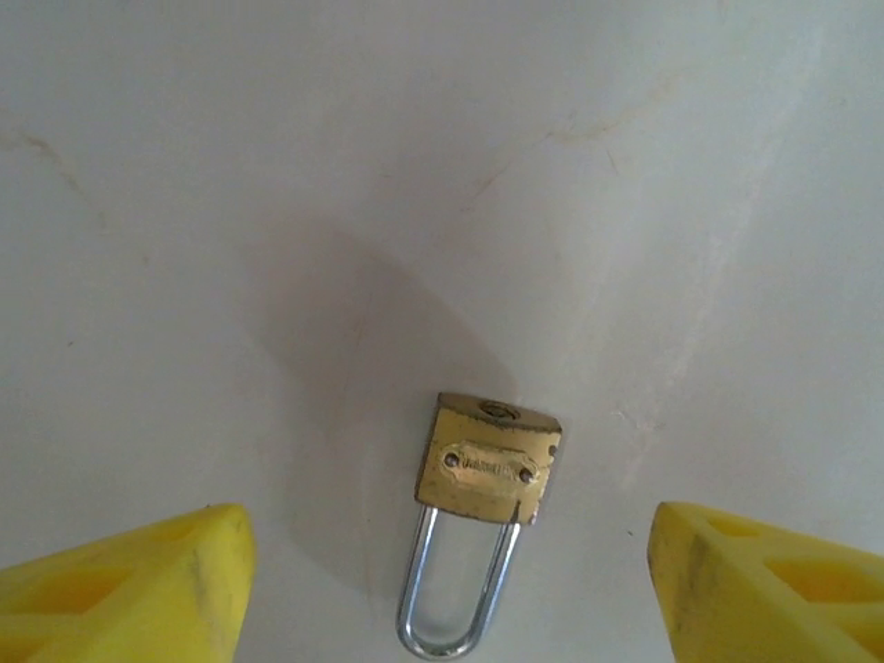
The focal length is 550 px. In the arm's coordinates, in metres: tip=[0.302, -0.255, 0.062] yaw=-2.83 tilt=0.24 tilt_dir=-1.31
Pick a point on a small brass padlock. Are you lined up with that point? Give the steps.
Small brass padlock: pixel (486, 468)
Where the gripper would land: (449, 456)
Offset right in the image ≈ 0.009 m
Offset up in the image ≈ -0.003 m
Image right, in the arm's axes = (cos(yaw), sin(yaw)) = (cos(-2.83), sin(-2.83)) = (-0.952, -0.307)
Image up, in the arm's axes = (-sin(yaw), cos(yaw)) = (0.307, -0.952)
Move = offset right × image right + offset up × image up = 0.009 × (-0.952, -0.307) + (-0.003) × (0.307, -0.952) = (-0.009, 0.000) m
Target = tip + move = (0.302, -0.255) + (-0.009, 0.000) = (0.293, -0.255) m
Distance to move = √((-0.009)² + 0.000²) = 0.009 m
Lined up (within 0.02 m)? 0.009 < 0.02, so yes
